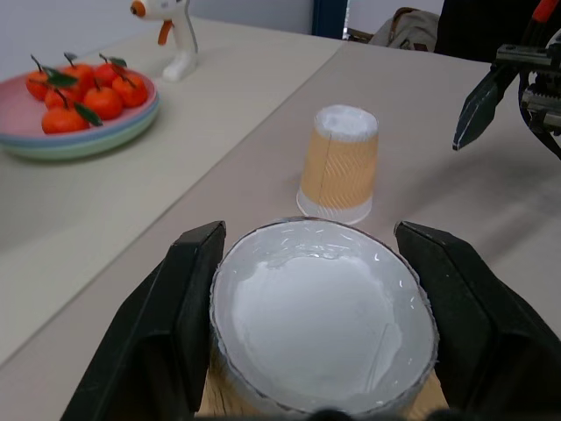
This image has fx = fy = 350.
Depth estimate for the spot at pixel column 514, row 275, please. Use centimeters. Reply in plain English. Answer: The spot at pixel column 514, row 275 sits 26.7cm from the camera.
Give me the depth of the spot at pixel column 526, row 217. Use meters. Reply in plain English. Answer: The spot at pixel column 526, row 217 is at a depth of 0.318m.
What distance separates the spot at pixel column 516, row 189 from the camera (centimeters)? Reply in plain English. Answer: The z-distance from the camera to the spot at pixel column 516, row 189 is 34.9cm.
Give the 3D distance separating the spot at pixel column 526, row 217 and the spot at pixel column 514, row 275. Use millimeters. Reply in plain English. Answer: A straight line from the spot at pixel column 526, row 217 to the spot at pixel column 514, row 275 would be 82mm long.
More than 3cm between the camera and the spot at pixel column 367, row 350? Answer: yes
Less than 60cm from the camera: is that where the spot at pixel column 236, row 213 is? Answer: yes
